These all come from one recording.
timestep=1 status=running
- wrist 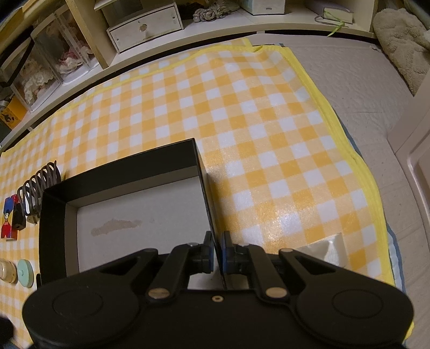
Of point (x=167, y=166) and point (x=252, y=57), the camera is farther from point (x=252, y=57).
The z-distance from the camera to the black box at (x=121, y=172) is 7 inches.
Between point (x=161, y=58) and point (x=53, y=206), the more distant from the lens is point (x=161, y=58).
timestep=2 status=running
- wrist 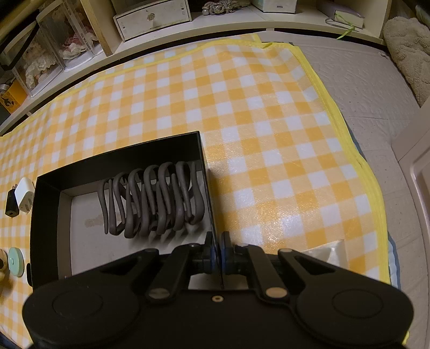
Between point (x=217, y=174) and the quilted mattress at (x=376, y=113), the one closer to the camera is point (x=217, y=174).
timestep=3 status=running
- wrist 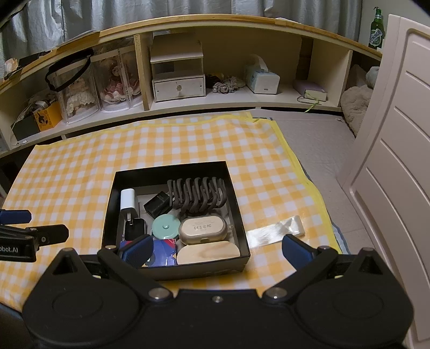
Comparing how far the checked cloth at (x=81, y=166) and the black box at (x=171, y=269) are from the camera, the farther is the checked cloth.
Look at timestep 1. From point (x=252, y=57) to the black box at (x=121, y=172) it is 10 inches.
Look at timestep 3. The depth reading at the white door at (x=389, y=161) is 10 inches.
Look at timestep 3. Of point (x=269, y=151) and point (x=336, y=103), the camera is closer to point (x=269, y=151).
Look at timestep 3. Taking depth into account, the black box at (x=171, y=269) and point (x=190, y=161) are 10 inches apart.
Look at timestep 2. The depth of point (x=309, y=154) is 8 inches.
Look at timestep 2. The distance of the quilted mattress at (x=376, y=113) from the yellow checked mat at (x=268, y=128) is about 8 inches.
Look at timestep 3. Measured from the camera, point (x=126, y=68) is 20 inches away.
